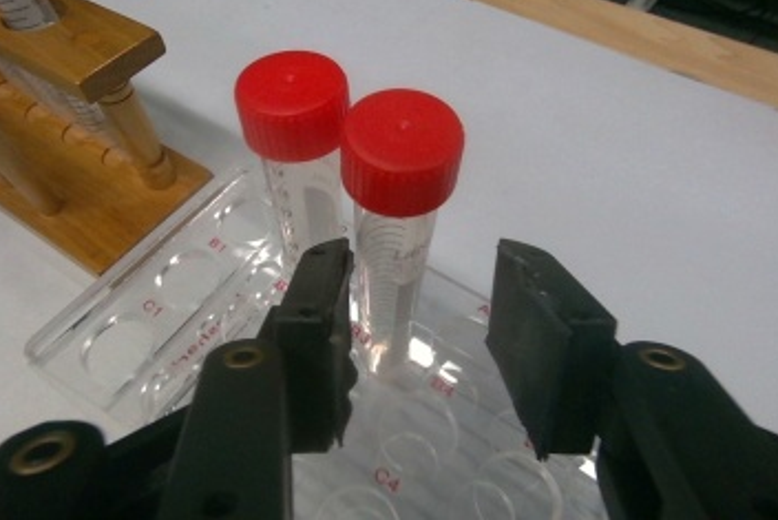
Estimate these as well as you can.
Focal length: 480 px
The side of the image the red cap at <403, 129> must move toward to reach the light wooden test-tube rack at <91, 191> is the left.
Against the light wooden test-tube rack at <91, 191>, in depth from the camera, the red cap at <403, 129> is closer.
